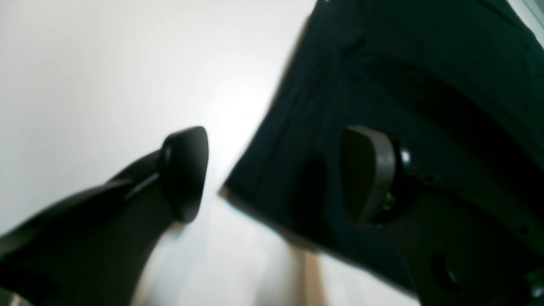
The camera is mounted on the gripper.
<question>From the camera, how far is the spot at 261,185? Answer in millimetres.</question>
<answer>around 142 millimetres</answer>
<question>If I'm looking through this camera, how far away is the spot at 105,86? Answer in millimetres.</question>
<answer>around 131 millimetres</answer>
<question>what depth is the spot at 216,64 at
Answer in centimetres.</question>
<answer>around 15.0 centimetres</answer>
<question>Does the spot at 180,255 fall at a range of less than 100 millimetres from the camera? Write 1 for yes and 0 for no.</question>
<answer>0</answer>
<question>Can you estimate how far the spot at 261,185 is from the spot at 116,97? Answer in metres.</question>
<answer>around 0.097 metres</answer>
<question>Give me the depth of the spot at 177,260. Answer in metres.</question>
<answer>around 0.123 metres</answer>
